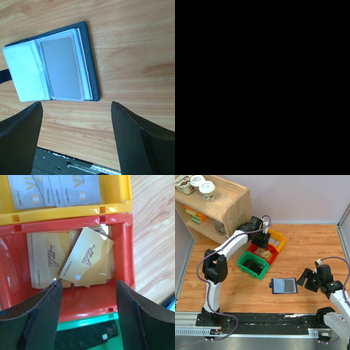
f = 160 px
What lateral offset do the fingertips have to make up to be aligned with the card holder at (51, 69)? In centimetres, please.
left by 3.1
